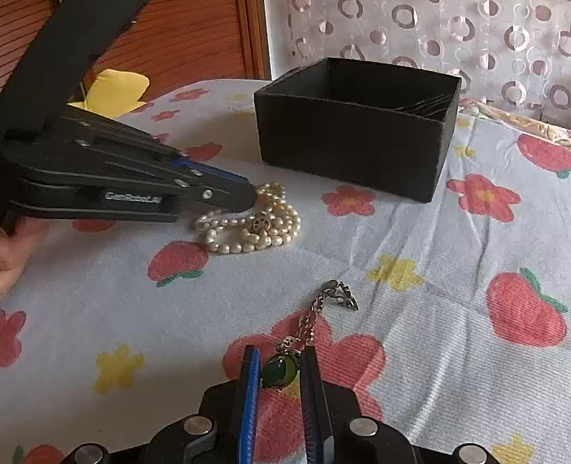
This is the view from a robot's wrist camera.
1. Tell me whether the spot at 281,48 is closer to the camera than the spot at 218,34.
No.
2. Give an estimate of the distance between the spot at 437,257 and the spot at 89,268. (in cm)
20.0 centimeters.
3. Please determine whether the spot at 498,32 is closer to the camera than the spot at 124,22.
No.
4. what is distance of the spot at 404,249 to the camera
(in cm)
18.3 centimeters.
